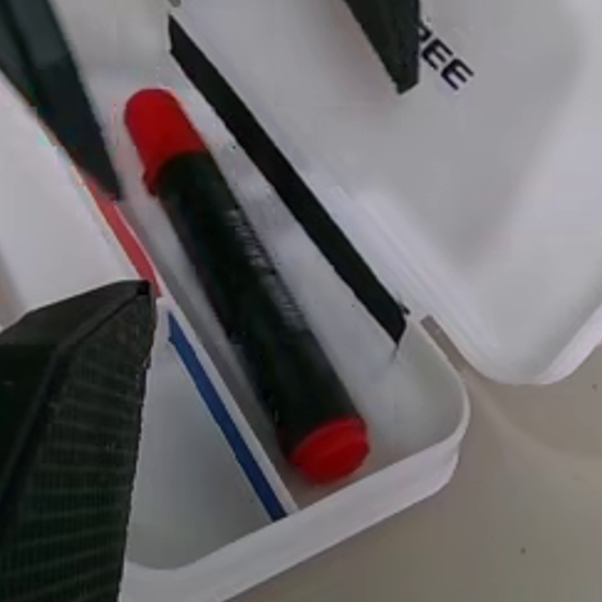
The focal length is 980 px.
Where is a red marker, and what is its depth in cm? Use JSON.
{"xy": [318, 424], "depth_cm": 21.0}
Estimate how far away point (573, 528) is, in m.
0.219
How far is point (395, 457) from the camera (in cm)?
22.3
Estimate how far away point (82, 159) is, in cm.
19.3
